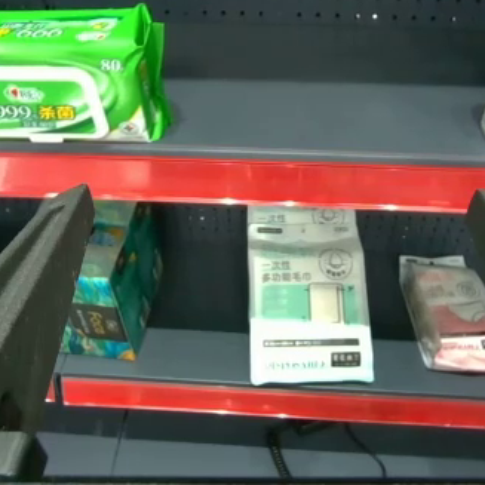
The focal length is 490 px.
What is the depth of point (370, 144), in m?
0.425
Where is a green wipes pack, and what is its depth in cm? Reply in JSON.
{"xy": [45, 76], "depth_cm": 37.0}
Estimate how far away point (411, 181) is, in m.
0.410
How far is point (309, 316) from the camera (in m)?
0.700
